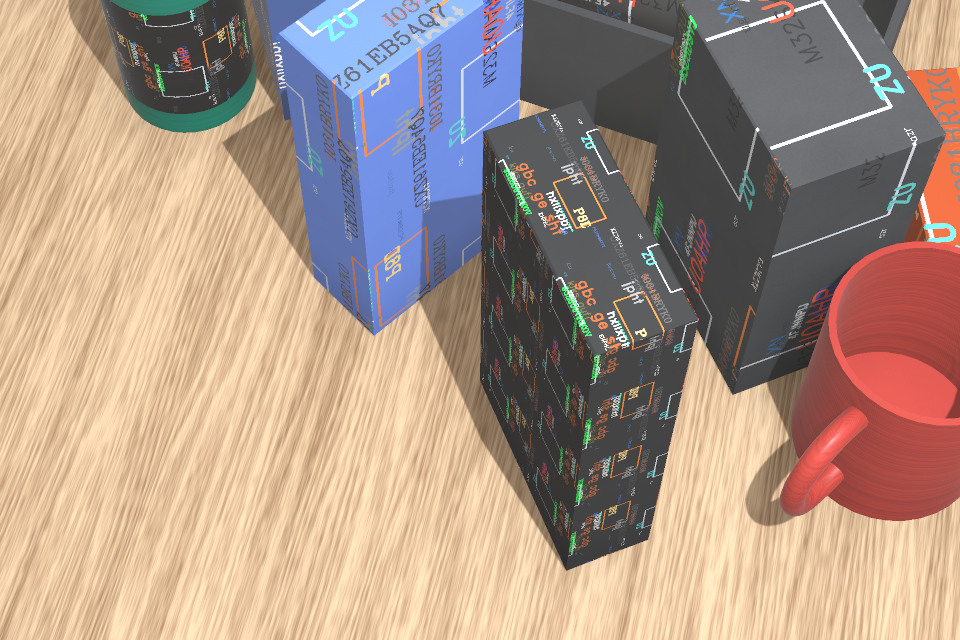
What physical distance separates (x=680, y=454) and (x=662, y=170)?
121 mm

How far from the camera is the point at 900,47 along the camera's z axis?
0.867 meters

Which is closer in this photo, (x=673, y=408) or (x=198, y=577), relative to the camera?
(x=673, y=408)

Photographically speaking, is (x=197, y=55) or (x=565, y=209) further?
(x=197, y=55)

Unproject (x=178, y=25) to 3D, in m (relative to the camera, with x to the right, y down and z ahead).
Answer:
(-0.131, -0.127, 0.771)

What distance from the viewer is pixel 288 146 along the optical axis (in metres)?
0.836

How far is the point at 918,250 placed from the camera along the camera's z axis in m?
0.705

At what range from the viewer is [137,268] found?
31.59 inches

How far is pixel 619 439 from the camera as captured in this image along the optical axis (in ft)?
2.086

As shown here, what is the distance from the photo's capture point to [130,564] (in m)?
0.733

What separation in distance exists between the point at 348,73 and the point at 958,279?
0.262 m

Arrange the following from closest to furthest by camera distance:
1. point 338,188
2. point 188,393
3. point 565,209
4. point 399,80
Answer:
point 565,209 → point 399,80 → point 338,188 → point 188,393

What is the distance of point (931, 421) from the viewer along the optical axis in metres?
0.666

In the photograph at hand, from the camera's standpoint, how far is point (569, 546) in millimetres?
709

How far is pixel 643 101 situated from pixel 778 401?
15.2 centimetres

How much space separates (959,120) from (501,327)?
9.32 inches

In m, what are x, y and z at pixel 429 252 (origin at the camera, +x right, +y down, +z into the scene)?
(-0.022, -0.029, 0.768)
